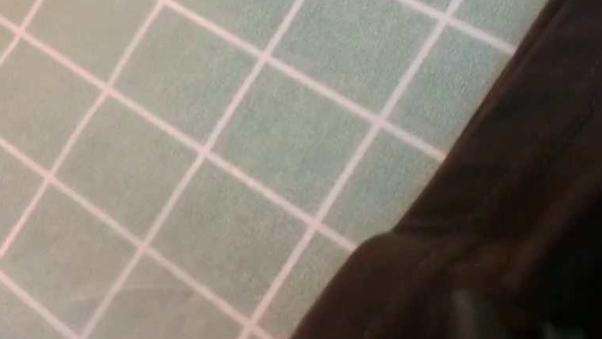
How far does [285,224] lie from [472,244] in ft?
0.205

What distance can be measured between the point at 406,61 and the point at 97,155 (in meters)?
0.122

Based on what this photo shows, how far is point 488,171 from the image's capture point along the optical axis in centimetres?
22.1

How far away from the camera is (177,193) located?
0.845 feet

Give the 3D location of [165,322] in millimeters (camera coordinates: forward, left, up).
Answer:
(250, 47, -53)

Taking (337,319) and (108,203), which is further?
(108,203)

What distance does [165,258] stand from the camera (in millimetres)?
254

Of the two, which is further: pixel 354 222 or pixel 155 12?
pixel 155 12

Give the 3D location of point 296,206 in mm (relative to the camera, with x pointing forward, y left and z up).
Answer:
(242, 1, -13)

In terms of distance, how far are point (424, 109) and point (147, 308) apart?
0.118m

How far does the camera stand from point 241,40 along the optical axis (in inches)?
10.27

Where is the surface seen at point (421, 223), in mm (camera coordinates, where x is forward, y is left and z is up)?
(225, -38, -17)

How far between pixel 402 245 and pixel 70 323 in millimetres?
126

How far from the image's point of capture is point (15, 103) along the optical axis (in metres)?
0.289

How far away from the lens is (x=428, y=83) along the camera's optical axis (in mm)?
235

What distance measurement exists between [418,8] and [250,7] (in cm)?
6.2

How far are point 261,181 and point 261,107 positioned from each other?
27mm

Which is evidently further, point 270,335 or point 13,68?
point 13,68

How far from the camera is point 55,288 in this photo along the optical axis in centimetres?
26.7

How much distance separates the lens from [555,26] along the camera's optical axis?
22.1cm

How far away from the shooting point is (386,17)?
0.245 m
